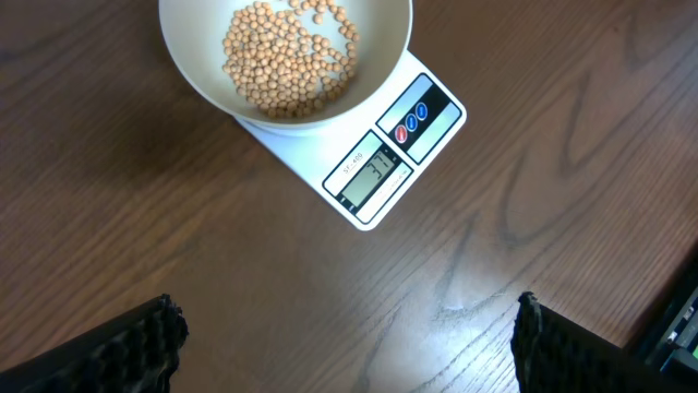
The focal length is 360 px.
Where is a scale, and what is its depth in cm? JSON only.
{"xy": [362, 162], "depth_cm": 31.5}
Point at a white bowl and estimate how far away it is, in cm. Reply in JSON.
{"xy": [194, 20], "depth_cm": 25.3}
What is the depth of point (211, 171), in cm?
32.1
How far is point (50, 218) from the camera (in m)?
0.305
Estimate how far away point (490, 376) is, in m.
0.331
